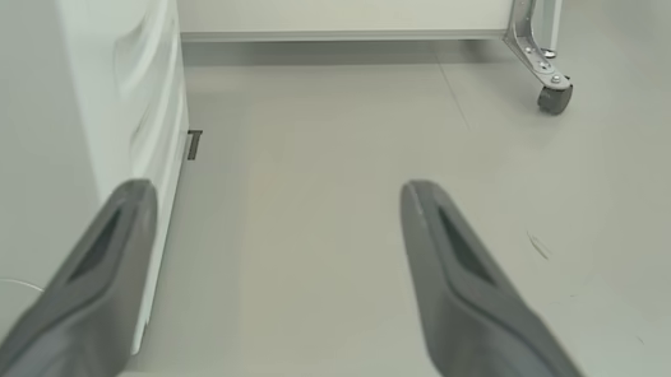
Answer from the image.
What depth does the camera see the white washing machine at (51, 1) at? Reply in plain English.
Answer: Depth: 38.9 centimeters.
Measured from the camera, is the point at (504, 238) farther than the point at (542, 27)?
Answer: No
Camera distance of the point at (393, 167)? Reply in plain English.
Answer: Roughly 96.1 centimeters from the viewpoint.
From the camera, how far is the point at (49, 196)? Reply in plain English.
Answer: The camera is 47.9 centimeters from the point at (49, 196).
